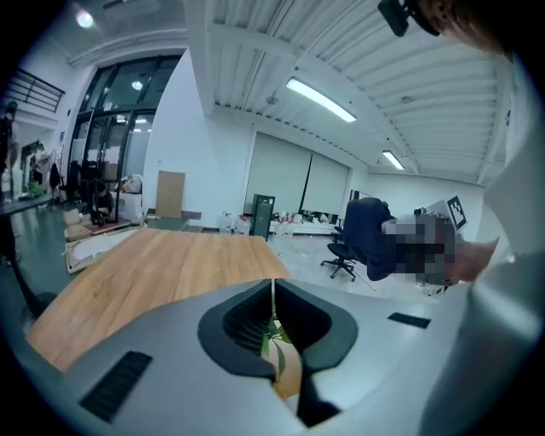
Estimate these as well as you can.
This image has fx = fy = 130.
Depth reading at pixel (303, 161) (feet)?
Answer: 11.8 feet
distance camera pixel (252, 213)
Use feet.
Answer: 10.0 feet
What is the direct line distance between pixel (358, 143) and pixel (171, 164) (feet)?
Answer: 15.6 feet
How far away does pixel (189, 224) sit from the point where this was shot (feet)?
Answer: 8.8 feet
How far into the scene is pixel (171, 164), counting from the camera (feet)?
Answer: 7.7 feet
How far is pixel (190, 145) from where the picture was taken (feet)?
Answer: 7.8 feet
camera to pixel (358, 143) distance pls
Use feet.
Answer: 9.5 feet
